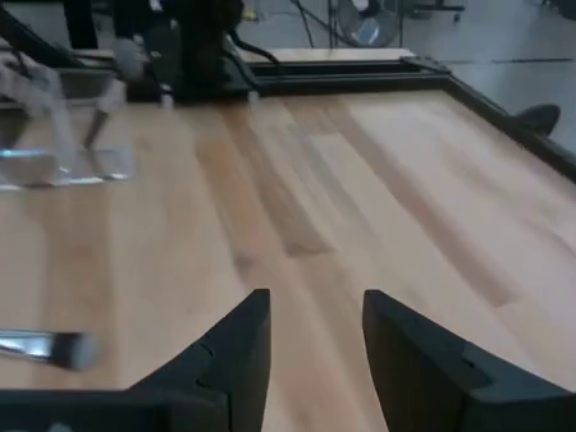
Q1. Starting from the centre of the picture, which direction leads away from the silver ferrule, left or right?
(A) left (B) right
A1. B

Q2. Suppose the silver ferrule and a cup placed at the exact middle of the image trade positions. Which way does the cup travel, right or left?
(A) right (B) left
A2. B

